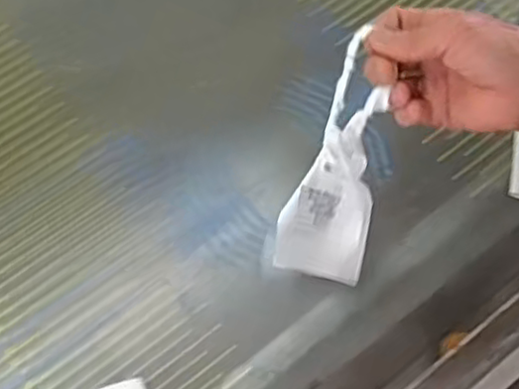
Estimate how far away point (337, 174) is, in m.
0.48
